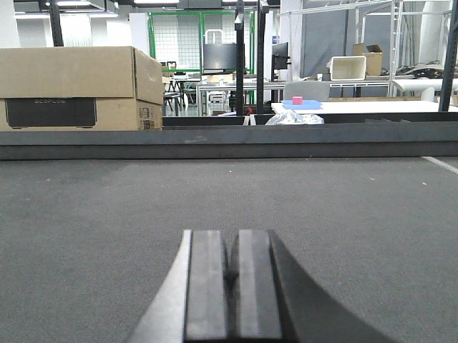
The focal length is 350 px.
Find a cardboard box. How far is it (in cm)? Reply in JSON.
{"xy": [79, 87], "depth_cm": 94.8}
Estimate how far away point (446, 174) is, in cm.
78.6
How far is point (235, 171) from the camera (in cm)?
83.6
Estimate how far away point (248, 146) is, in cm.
94.4
